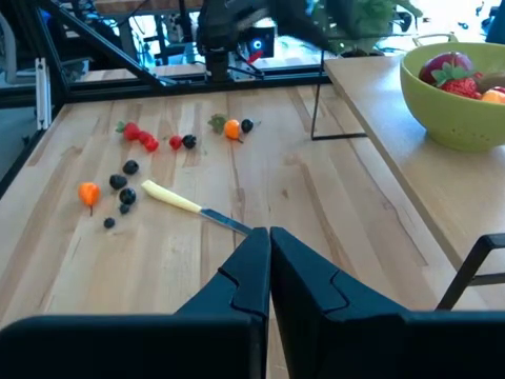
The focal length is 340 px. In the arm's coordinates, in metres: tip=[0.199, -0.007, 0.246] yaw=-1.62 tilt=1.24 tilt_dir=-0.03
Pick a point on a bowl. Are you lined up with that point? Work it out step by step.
Bowl: at (471, 125)
Where the gripper would land, going straight down: below the picture
Gap right in the picture: about 0.178 m
Gap up in the picture: about 0.182 m
Picture right, in the arm's axes = (cos(yaw), sin(yaw)) = (cos(-1.62), sin(-1.62)) = (-0.049, -0.999)
Picture up, in the arm's axes = (-sin(yaw), cos(yaw)) = (0.999, -0.049)
Move = gap right * picture right + gap up * picture up = 0.178 * (-0.049, -0.999) + 0.182 * (0.999, -0.049) = (0.173, -0.187) m
New position = tip + move = (0.199, -0.007) + (0.173, -0.187) = (0.372, -0.194) m
Length of the move = sqrt(0.173^2 + (-0.187)^2) = 0.255 m
Lined up (within 0.02 m)? 0.255 >= 0.02, so no
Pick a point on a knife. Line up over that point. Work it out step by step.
Knife: at (158, 193)
Where the gripper would land, going straight down: below the picture
Gap right in the picture: about -0.155 m
Gap up in the picture: about 0.319 m
Picture right, in the arm's axes = (cos(yaw), sin(yaw)) = (cos(-1.62), sin(-1.62)) = (-0.049, -0.999)
Picture up, in the arm's axes = (-sin(yaw), cos(yaw)) = (0.999, -0.049)
Move = gap right * picture right + gap up * picture up = -0.155 * (-0.049, -0.999) + 0.319 * (0.999, -0.049) = (0.326, 0.139) m
New position = tip + move = (0.199, -0.007) + (0.326, 0.139) = (0.525, 0.132) m
Length of the move = sqrt(0.326^2 + 0.139^2) = 0.354 m
Lined up before moving (within 0.02 m)? 0.354 >= 0.02, so no
